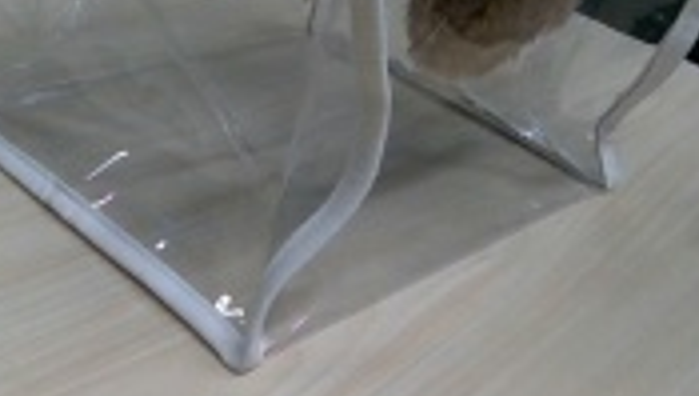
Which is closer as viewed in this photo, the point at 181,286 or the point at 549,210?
the point at 181,286

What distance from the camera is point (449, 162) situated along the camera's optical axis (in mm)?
433

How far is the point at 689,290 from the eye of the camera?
0.39m

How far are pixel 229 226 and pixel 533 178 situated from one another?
0.17 m

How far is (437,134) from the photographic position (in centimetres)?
45.5

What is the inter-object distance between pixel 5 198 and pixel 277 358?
0.13 metres

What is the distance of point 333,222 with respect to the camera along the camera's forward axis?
0.27m

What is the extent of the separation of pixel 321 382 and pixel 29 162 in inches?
6.11

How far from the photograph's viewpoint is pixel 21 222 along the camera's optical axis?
31.8cm

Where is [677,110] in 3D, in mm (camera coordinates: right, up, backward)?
(195, 51, -559)

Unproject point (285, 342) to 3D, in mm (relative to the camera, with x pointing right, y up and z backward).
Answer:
(-22, -50, -296)

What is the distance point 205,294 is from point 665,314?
18.8cm

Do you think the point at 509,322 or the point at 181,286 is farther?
the point at 509,322

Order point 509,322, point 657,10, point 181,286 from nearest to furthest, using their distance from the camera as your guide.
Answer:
point 181,286
point 509,322
point 657,10

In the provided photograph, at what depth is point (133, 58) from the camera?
443 millimetres

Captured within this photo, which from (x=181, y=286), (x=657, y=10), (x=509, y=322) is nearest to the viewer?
(x=181, y=286)

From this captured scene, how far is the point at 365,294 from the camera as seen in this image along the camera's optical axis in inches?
12.97

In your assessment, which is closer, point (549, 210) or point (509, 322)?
point (509, 322)

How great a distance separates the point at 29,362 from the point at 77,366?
0.049ft

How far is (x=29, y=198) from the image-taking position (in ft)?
1.08

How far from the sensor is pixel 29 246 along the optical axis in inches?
12.08

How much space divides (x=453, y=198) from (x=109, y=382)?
0.20m

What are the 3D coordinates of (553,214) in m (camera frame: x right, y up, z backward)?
(0.092, -0.009, -0.413)
